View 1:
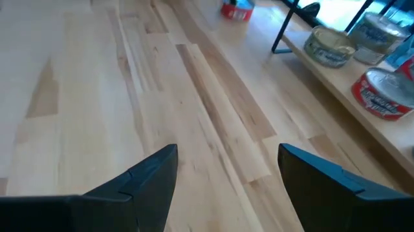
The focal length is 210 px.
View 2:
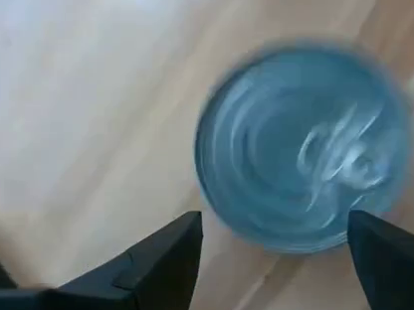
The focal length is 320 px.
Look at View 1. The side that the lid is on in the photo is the right.
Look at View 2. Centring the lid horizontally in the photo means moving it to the left.
